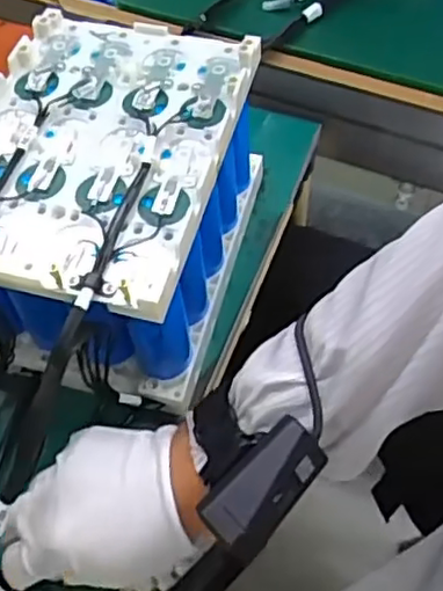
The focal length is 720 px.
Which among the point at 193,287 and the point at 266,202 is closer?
the point at 193,287

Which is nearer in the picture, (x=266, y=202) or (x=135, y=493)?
(x=135, y=493)

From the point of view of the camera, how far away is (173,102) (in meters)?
0.50

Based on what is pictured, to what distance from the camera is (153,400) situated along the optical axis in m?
0.52

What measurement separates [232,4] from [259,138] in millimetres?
162

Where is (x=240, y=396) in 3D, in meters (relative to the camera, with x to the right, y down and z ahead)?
(0.011, 0.056, 0.419)

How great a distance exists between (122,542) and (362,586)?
231 millimetres

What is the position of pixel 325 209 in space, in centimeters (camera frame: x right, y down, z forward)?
(16.2, -13.5, 110.7)

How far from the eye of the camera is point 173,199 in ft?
1.46

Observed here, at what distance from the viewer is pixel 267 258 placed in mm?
629

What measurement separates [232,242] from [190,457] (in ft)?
0.69

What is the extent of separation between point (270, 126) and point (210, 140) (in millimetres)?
223

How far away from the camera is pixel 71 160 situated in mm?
470

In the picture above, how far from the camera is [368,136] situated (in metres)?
0.72

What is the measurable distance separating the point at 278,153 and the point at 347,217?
442 millimetres

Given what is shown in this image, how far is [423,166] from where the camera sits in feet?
2.36

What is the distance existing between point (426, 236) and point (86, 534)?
247mm

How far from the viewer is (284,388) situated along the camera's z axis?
410 mm

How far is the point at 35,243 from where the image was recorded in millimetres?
434

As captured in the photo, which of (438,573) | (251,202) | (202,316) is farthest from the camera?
(251,202)

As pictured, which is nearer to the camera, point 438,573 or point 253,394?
point 253,394

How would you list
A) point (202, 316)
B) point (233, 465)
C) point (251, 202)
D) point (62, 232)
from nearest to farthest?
point (233, 465) < point (62, 232) < point (202, 316) < point (251, 202)

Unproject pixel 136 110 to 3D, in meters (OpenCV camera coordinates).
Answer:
(-0.060, -0.129, 0.487)
